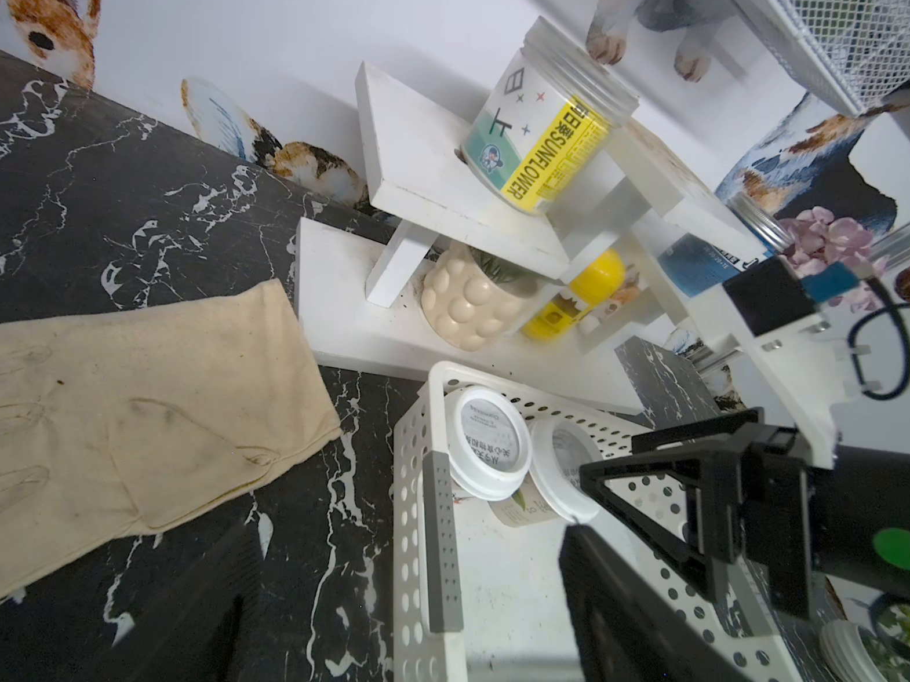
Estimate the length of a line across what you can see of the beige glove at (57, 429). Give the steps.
Actual size ≈ 12.4 cm
Opposite edges: (10, 323), (106, 540)
Size in the image = sqrt((106 - 10)^2 + (540 - 323)^2) = 237 px
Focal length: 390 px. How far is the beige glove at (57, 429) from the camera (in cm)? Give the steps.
Distance from the camera = focal length * actual size / size in the image = 390 * 12.4 / 237 = 20.4 cm
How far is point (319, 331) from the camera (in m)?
0.316
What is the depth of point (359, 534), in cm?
25.4
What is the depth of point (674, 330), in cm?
70.7
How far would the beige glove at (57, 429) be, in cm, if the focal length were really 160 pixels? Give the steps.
Distance from the camera = focal length * actual size / size in the image = 160 * 12.4 / 237 = 8.4 cm
